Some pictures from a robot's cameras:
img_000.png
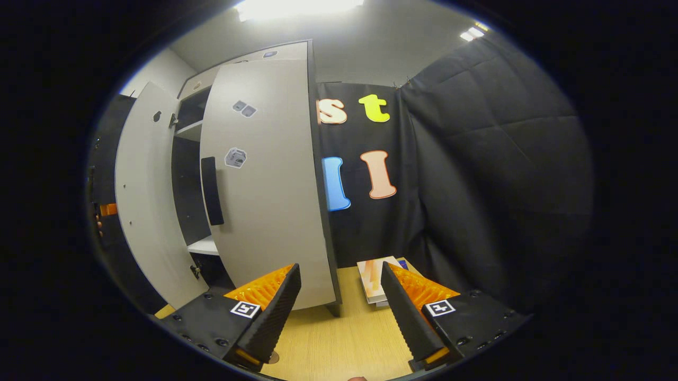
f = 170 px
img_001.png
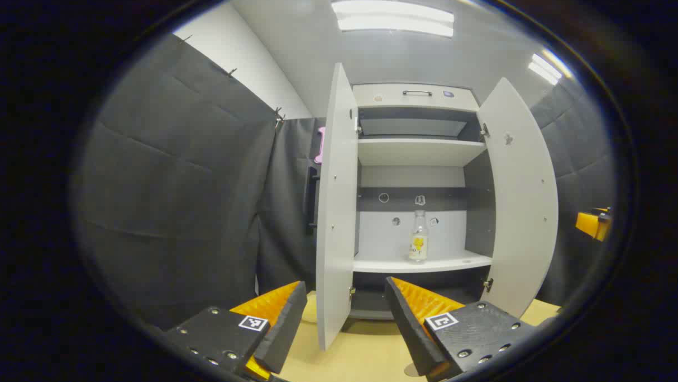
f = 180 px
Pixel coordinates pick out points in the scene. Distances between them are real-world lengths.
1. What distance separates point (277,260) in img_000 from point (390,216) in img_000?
approx. 76.5 cm
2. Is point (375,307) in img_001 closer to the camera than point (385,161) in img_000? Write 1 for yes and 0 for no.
1
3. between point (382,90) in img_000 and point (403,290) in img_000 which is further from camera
point (382,90) in img_000
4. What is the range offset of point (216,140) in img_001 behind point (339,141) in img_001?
approx. 41.8 cm
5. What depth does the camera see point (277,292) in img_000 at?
approx. 9.2 cm
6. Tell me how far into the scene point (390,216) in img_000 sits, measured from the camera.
approx. 97.6 cm
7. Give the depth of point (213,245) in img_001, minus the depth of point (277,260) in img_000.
32.5 cm
